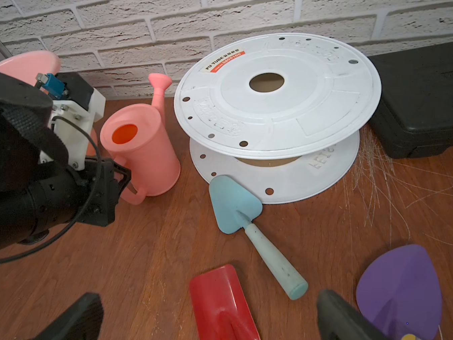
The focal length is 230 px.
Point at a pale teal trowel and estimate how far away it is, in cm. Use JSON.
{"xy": [237, 205], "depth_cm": 34.8}
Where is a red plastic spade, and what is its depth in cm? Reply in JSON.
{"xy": [228, 334], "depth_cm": 26.4}
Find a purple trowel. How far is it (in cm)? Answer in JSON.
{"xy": [398, 287], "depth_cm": 25.0}
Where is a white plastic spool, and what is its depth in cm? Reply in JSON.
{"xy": [308, 117], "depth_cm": 29.7}
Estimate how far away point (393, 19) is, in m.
0.401
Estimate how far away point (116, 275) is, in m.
0.340
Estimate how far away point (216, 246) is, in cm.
33.3
